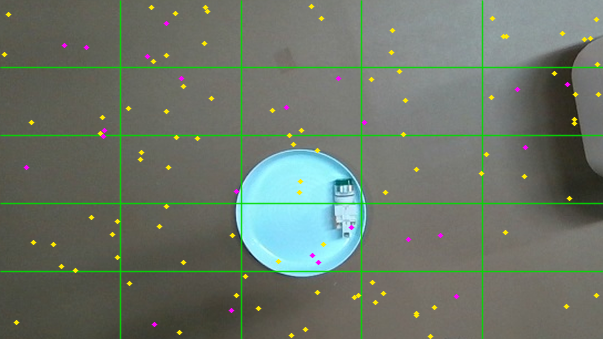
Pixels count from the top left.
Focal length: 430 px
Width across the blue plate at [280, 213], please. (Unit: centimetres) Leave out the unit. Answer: 18.7
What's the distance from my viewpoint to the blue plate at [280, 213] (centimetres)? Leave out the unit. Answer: 62.3
